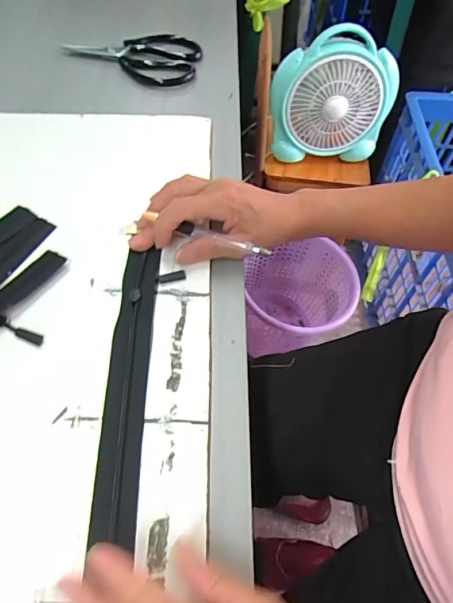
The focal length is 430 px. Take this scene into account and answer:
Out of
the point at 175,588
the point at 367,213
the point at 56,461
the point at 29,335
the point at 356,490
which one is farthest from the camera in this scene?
the point at 356,490

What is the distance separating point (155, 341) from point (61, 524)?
5.71 inches

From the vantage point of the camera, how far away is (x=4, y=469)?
12.04 inches

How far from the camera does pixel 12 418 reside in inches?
12.72

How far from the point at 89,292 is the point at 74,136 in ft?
0.812

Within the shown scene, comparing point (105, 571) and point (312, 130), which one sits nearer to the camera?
point (105, 571)

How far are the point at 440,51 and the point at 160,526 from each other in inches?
50.84

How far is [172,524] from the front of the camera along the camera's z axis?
0.288 meters

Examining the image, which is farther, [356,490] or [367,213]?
[356,490]

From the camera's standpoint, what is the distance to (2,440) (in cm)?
31.5

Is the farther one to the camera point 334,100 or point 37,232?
point 334,100

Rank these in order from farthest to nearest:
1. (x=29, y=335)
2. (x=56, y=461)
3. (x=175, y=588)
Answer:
1. (x=29, y=335)
2. (x=56, y=461)
3. (x=175, y=588)

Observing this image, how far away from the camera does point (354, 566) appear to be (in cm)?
44.9

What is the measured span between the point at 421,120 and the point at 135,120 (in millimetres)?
772

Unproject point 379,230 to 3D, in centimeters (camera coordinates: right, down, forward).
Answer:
(14.7, -6.8, 41.8)

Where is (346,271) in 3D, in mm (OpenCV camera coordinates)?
(269, -68, 976)

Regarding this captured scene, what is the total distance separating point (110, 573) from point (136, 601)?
2.1 cm

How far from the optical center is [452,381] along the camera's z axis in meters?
0.355

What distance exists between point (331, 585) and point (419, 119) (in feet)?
3.143

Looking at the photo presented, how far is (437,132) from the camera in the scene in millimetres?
1034

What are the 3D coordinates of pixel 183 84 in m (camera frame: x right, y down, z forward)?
(-0.055, -0.276, 0.552)

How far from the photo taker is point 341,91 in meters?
0.816

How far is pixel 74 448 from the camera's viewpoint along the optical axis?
12.35 inches
